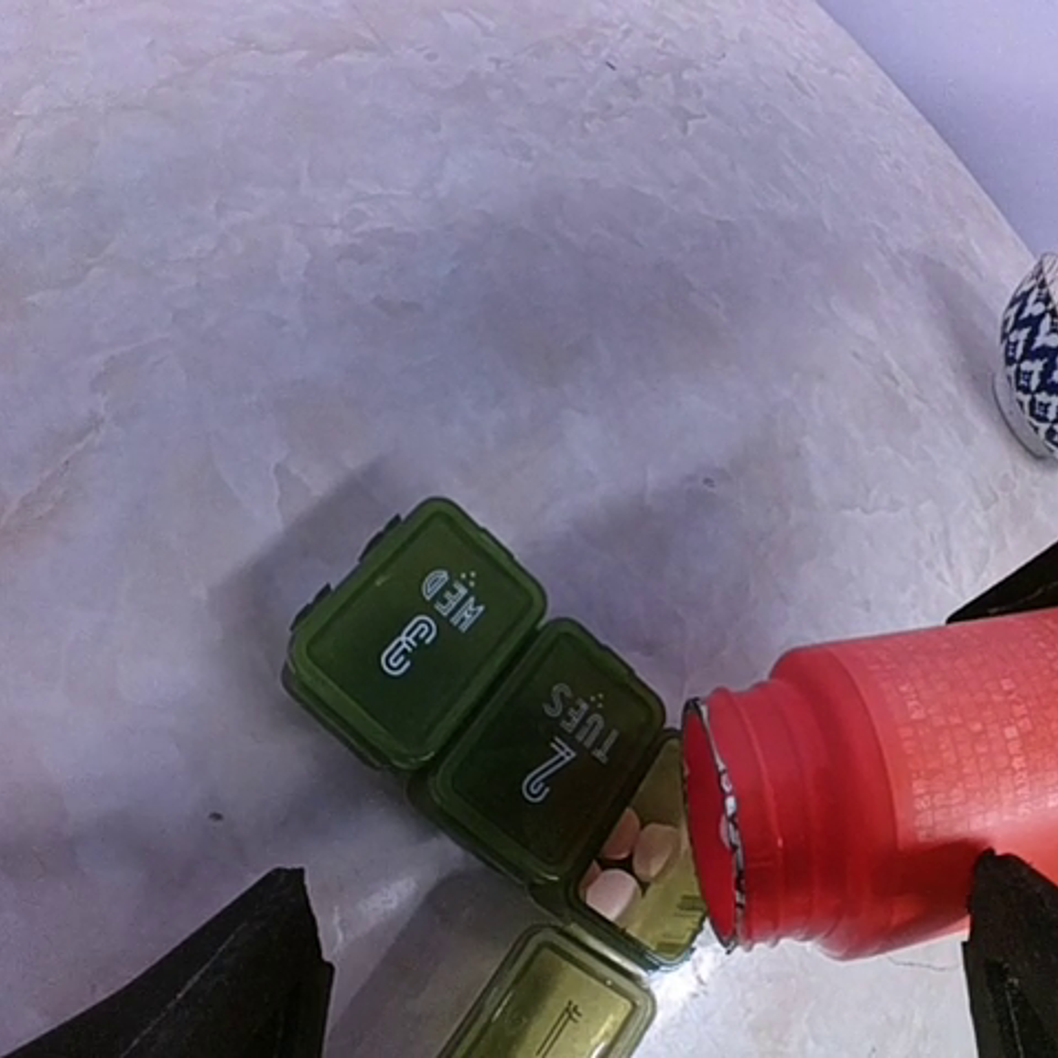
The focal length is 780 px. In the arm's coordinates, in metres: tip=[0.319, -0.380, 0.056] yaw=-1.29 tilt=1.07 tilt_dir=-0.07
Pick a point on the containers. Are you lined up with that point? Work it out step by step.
Containers: at (477, 706)
Spot straight below the gripper: (544, 917)
Gap right in the image ≈ -0.015 m
Gap up in the image ≈ 0.034 m
Image right, in the arm's axes = (cos(yaw), sin(yaw)) = (cos(-1.29), sin(-1.29)) = (0.277, -0.961)
Image up, in the arm's axes = (-sin(yaw), cos(yaw)) = (0.961, 0.277)
Move = gap right × image right + gap up × image up = -0.015 × (0.277, -0.961) + 0.034 × (0.961, 0.277) = (0.029, 0.024) m
New position = tip + move = (0.319, -0.380) + (0.029, 0.024) = (0.348, -0.356) m
Length of the move = √(0.029² + 0.024²) = 0.038 m
Lined up (within 0.02 m)? 0.038 ≥ 0.02, so no
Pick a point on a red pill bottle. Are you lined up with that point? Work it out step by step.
Red pill bottle: at (964, 759)
Spot straight below the gripper: (544, 917)
Gap right in the image ≈ 0.032 m
Gap up in the image ≈ 0.018 m
Image right, in the arm's axes = (cos(yaw), sin(yaw)) = (cos(-1.29), sin(-1.29)) = (0.277, -0.961)
Image up, in the arm's axes = (-sin(yaw), cos(yaw)) = (0.961, 0.277)
Move = gap right × image right + gap up × image up = 0.032 × (0.277, -0.961) + 0.018 × (0.961, 0.277) = (0.026, -0.026) m
New position = tip + move = (0.319, -0.380) + (0.026, -0.026) = (0.345, -0.406) m
Length of the move = √(0.026² + (-0.026)²) = 0.037 m
Lined up (within 0.02 m)? 0.037 ≥ 0.02, so no
